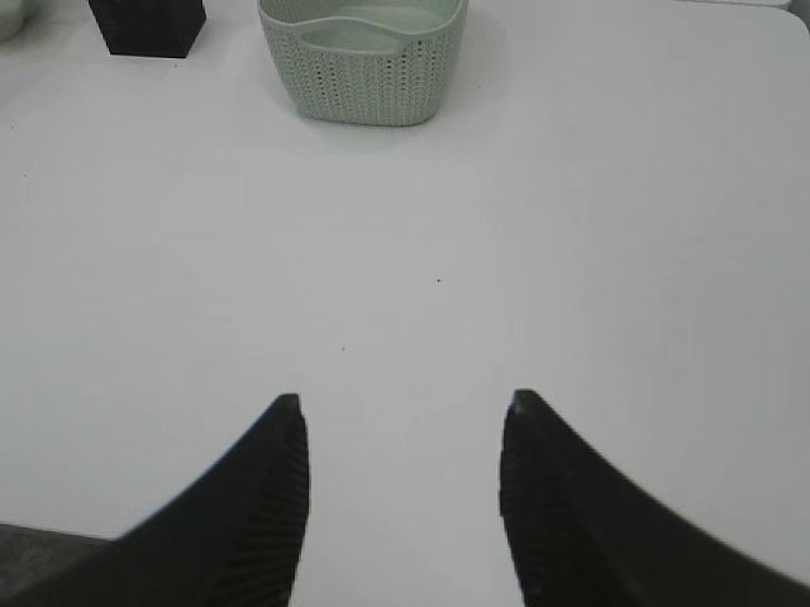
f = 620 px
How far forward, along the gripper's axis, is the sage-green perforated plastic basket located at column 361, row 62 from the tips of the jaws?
376 mm
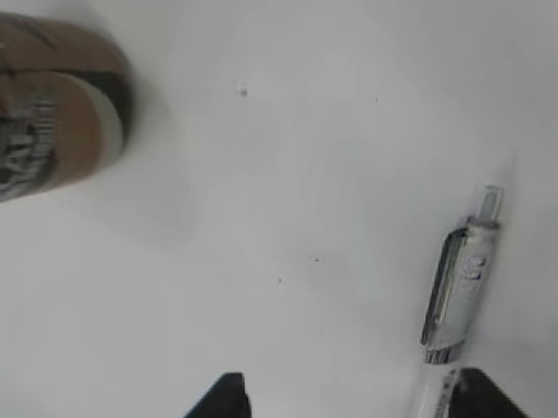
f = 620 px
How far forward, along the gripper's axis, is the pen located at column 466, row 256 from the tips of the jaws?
89 mm
